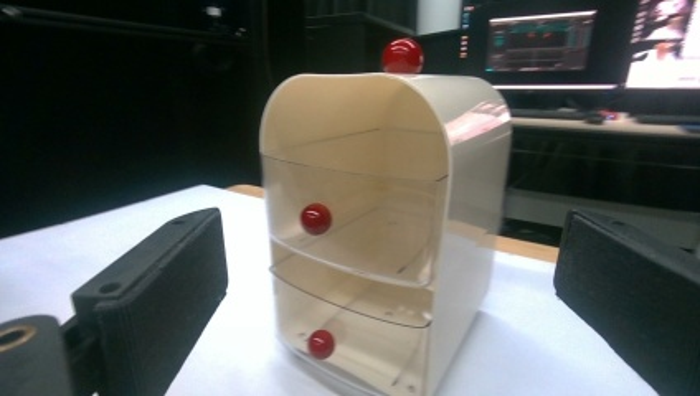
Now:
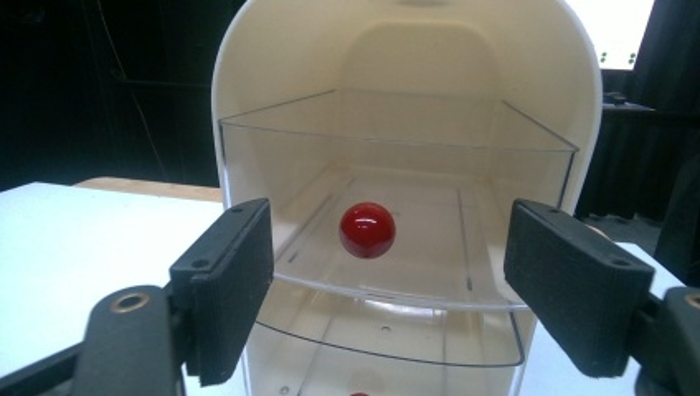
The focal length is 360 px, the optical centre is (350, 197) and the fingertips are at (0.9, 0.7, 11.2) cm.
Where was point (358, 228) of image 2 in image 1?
[307, 216]
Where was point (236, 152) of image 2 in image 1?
[276, 175]
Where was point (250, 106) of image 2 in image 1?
[288, 143]
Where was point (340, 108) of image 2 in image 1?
[382, 141]
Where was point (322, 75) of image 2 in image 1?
[362, 119]
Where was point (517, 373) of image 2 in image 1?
[426, 335]
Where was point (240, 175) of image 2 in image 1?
[276, 189]
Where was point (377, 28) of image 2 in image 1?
[405, 86]
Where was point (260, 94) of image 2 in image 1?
[297, 136]
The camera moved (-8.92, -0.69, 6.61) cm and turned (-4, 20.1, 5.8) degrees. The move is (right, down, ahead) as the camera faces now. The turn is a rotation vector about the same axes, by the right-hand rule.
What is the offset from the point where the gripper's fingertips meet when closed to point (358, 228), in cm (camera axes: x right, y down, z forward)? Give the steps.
Same point in image 1: (307, 216)
Lens distortion: small
With the camera's turn undone = (307, 216) rotated by (4, -20.1, -5.8) degrees = (169, 203)
Shift in x = 169 - 358 = -189 px
Pixels from centre = 169 - 350 = -181 px
Depth = (focal length × move right - pixels from centre × move ahead) / shift = (360 × (-8.92) - (-181) × 6.61) / (-189) = (-3211.2 - (-1196.41)) / (-189) = -2014.79 / (-189) = 10.7 cm
Right of the camera = (x - centre x) × depth / focal length = (358 - 350) × 10.7 / 360 = 0.2 cm
Down from the camera = (y - centre y) × depth / focal length = (228 - 197) × 10.7 / 360 = 0.9 cm
Offset = (right, down, depth) - fingertips = (0.2, 0.9, 10.7) - (0.9, 0.7, 11.2) = (-0.7, 0.2, -0.5) cm
Is that point where the fingertips would close? yes
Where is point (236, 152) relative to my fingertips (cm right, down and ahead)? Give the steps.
Same point in image 1: (276, 175)
Lens distortion: small
With the camera's turn undone = (276, 175) rotated by (4, -20.1, -5.8) degrees = (123, 160)
Shift in x = 123 - 236 = -113 px
Pixels from centre = 123 - 350 = -227 px
Depth = (focal length × move right - pixels from centre × move ahead) / shift = (360 × (-8.92) - (-227) × 6.61) / (-113) = (-3211.2 - (-1500.47)) / (-113) = -1710.73 / (-113) = 15.1 cm
Right of the camera = (x - centre x) × depth / focal length = (236 - 350) × 15.1 / 360 = -4.8 cm
Down from the camera = (y - centre y) × depth / focal length = (152 - 197) × 15.1 / 360 = -1.9 cm
Offset = (right, down, depth) - fingertips = (-4.8, -1.9, 15.1) - (0.9, 0.7, 11.2) = (-5.7, -2.6, 3.9) cm
Is that point where the fingertips would close? no
